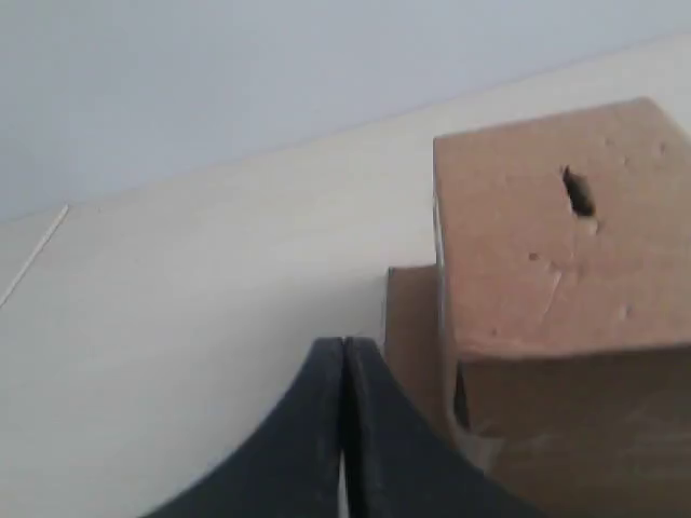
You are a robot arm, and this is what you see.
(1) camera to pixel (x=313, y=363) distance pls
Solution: 0.101 m or so.
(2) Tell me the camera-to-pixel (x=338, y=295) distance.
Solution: Maybe 0.421 m.
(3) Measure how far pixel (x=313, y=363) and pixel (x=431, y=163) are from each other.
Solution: approx 0.471 m
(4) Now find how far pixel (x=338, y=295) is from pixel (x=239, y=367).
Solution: Straight line: 0.093 m.
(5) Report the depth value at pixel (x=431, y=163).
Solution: 0.551 m or so.
